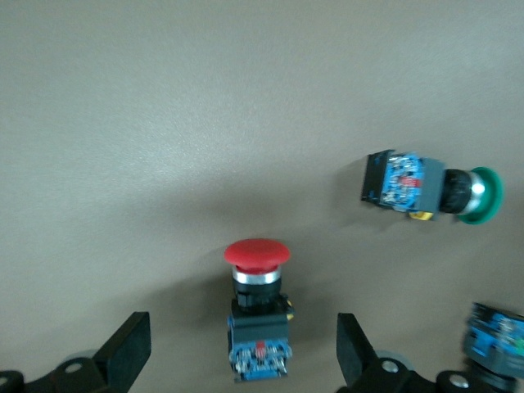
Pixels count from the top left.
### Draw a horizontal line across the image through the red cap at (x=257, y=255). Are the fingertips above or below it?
In the image, the fingertips are below the red cap at (x=257, y=255).

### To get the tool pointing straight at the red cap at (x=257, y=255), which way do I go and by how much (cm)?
Relative to where the gripper currently aims, the red cap at (x=257, y=255) lies 0.6 cm right and 2.9 cm up.

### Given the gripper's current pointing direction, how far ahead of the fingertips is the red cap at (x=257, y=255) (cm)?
The remaining forward travel before the fingers are even with the red cap at (x=257, y=255) is 1.8 cm.

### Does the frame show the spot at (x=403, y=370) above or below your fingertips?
The spot at (x=403, y=370) appears below the fingertips in the frame.

